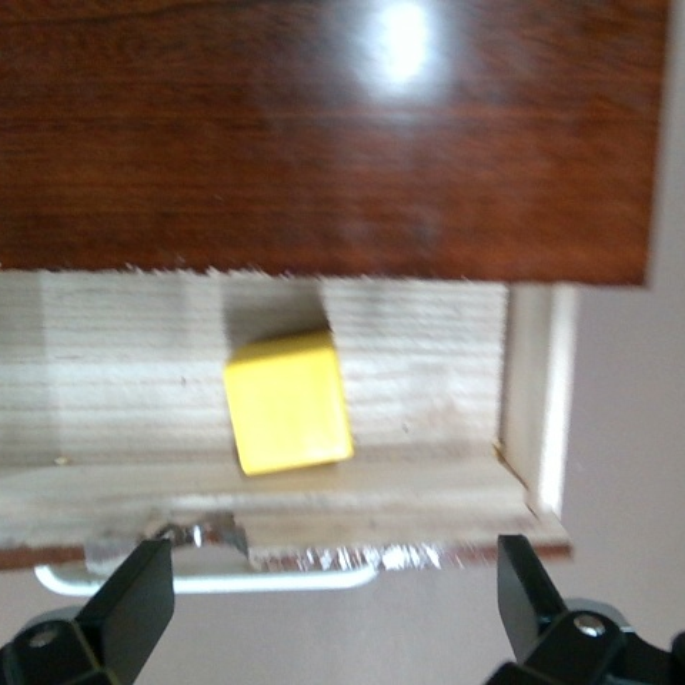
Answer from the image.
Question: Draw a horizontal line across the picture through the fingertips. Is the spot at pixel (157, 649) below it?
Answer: Yes.

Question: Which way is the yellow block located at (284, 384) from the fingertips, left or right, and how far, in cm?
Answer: From here, 2.9 centimeters left.

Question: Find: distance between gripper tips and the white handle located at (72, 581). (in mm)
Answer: Estimated at 170 millimeters.

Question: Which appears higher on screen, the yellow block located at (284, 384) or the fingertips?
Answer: In the shot, the yellow block located at (284, 384) appears higher than the fingertips.

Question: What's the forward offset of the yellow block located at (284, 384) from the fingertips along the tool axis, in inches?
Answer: Approximately 3.9 inches.

